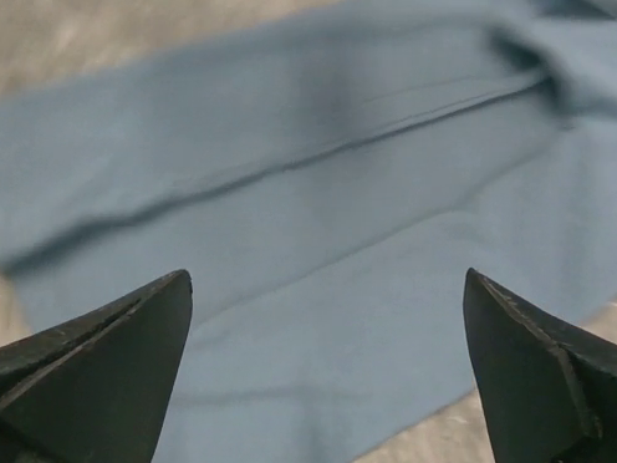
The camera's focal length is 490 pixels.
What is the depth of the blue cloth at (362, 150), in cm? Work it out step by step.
Physical size ~ 28.5 cm
Opposite edges: (323, 9), (436, 409)
Apparent size = sqrt((436 - 323)**2 + (409 - 9)**2) = 416 px
Distance = focal length * physical size / apparent size = 490 * 28.5 / 416 = 33.6 cm
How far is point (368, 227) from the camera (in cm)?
32.4
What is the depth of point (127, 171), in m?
0.31
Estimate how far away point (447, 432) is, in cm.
30.3
